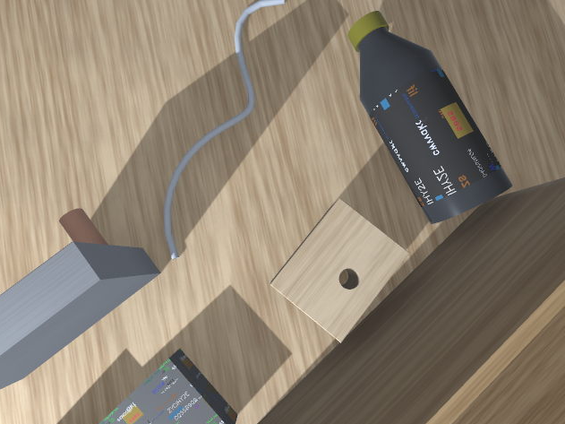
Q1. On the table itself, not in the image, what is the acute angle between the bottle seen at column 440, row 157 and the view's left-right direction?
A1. 63°

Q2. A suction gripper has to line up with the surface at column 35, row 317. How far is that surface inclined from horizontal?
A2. 0°

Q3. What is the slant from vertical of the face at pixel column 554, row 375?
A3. 90°

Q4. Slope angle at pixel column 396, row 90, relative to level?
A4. 35°

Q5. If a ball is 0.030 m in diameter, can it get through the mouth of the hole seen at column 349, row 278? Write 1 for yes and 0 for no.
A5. 0

